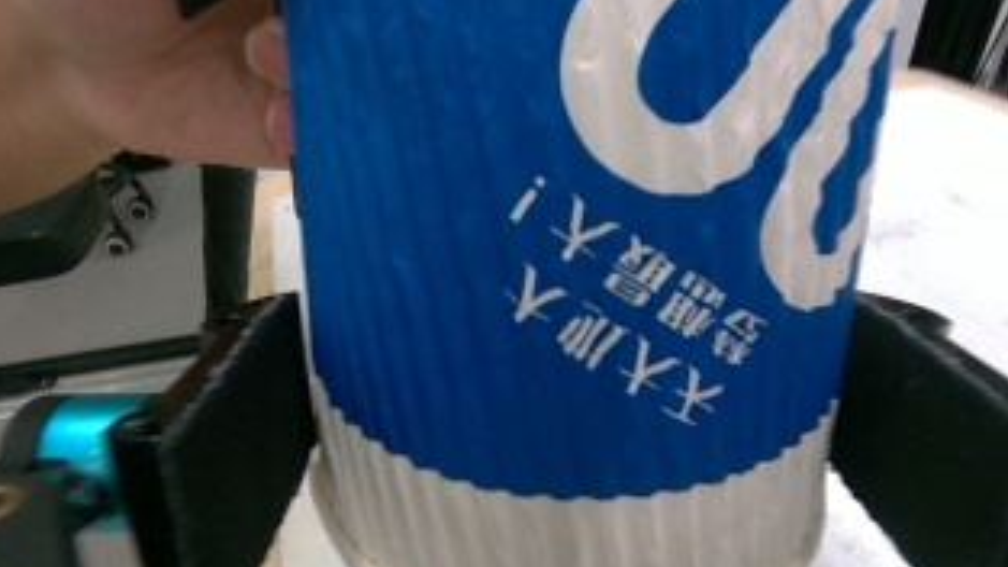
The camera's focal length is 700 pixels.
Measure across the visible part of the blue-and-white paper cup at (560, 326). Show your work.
Physical size ≈ 6.9 cm
Opposite edges: (310, 326), (848, 326)
Size in pixels = 848 − 310 = 538 px
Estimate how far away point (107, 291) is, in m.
1.589
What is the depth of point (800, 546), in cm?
9.8
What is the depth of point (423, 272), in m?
0.076
